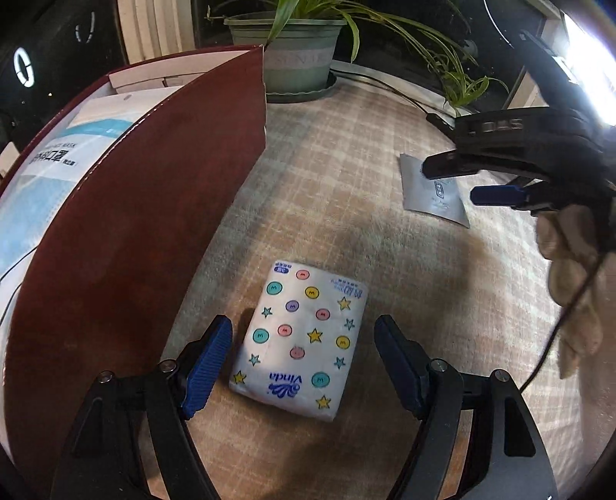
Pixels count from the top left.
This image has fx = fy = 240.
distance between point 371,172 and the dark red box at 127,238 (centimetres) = 19.5
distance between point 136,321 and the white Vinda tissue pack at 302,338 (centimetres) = 8.3
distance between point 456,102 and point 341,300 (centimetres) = 30.7
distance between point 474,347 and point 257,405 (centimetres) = 15.4
